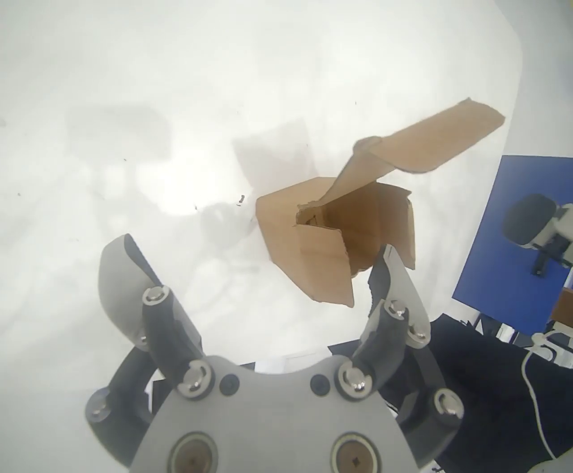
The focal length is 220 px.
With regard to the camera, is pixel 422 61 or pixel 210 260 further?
pixel 422 61

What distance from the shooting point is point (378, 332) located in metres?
0.073

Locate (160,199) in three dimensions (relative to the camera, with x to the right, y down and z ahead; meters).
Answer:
(-0.103, -0.032, 0.184)

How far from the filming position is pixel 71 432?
0.201 metres

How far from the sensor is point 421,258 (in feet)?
1.228

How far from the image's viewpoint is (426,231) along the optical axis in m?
0.358

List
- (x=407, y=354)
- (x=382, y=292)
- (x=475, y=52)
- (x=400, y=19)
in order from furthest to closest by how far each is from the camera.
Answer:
(x=475, y=52), (x=400, y=19), (x=382, y=292), (x=407, y=354)

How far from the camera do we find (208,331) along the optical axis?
0.789 feet

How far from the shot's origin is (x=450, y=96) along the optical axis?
29.4 cm

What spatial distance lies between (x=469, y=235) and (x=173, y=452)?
572 millimetres

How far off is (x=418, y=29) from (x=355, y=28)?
0.104 m

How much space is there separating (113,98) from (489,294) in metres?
0.770

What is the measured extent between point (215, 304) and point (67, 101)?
0.214m

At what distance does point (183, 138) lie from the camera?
0.178m

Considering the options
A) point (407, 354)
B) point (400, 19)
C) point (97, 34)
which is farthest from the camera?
point (400, 19)

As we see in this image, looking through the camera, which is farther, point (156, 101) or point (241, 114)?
point (241, 114)

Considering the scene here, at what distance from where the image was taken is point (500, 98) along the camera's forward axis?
0.350m

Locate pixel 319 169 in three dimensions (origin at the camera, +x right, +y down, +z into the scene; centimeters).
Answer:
(4.6, -7.5, 24.0)

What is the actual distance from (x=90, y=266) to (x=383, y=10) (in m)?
0.392

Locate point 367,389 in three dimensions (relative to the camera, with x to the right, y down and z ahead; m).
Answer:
(0.023, 0.040, 0.054)

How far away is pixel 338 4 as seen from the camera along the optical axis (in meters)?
0.196

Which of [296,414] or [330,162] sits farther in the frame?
[330,162]

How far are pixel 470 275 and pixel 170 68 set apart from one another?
72.8 cm
